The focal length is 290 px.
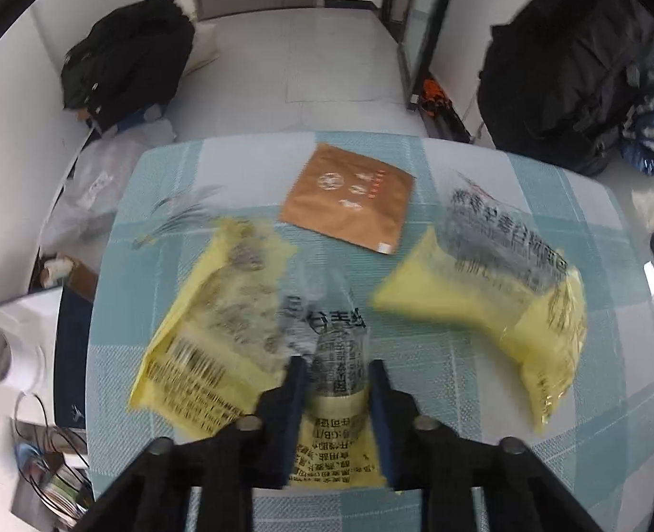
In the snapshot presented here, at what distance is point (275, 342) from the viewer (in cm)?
11.1

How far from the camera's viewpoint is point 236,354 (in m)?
0.106

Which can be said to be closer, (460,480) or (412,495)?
(460,480)

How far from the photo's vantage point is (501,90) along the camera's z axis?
0.379 m

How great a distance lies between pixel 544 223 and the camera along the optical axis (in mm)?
164

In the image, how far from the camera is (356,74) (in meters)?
0.965

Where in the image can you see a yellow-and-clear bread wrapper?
[240,333]

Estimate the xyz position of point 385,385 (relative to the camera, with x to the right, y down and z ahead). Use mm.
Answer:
(20, 41, 93)

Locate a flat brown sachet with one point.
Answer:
[350,197]

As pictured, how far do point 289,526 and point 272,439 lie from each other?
0.070 metres

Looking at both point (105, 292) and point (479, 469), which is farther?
point (105, 292)

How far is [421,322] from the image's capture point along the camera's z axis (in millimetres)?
133

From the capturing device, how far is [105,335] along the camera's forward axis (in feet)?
0.396

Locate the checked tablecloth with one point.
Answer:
(479, 520)

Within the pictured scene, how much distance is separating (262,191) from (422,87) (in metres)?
0.861

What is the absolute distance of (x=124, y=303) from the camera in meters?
0.129

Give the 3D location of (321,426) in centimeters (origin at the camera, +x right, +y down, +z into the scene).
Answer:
(-0.2, 5.5, 9.1)

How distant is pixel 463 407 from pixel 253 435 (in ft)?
0.330

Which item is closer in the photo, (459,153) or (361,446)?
(361,446)

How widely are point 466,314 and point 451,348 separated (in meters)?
0.029
